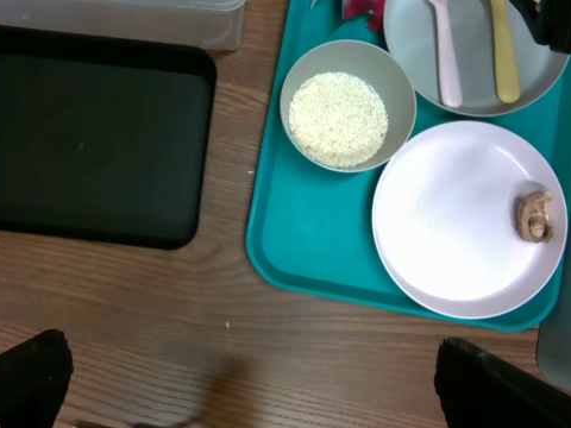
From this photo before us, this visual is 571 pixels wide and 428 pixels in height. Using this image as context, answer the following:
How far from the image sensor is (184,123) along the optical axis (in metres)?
0.380

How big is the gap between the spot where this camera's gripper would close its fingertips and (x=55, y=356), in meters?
0.045

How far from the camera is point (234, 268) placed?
37.7cm

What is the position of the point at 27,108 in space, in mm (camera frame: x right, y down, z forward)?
(-259, -106, 368)

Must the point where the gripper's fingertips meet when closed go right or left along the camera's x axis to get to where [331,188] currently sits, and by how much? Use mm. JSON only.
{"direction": "right", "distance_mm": 53}

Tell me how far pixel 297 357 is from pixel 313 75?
275 mm

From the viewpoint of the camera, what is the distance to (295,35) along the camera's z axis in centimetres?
38.9

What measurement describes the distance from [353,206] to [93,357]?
0.295 meters

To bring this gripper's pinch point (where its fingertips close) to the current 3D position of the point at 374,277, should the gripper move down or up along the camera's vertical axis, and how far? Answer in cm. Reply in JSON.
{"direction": "down", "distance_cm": 2.8}

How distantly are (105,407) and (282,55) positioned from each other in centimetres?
38.3

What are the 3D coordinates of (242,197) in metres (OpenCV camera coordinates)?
(-0.044, -0.016, 0.382)

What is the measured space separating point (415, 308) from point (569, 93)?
0.268 m

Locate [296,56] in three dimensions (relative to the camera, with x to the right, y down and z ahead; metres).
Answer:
(0.011, -0.159, 0.392)

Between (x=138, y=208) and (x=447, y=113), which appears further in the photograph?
(x=447, y=113)

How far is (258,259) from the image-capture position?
0.366 m

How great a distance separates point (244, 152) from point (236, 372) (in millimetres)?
216

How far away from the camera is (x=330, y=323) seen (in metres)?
0.382

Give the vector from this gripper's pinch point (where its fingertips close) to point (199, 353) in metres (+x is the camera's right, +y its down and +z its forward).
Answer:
(-0.075, 0.102, 0.275)

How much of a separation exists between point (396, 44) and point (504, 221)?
206mm

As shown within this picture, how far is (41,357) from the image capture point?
7.8 cm

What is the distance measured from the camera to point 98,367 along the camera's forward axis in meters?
0.361

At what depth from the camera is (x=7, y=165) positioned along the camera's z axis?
0.363 m

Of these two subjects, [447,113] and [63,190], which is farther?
[447,113]

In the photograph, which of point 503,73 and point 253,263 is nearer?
point 253,263

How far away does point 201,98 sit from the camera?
38.3 centimetres
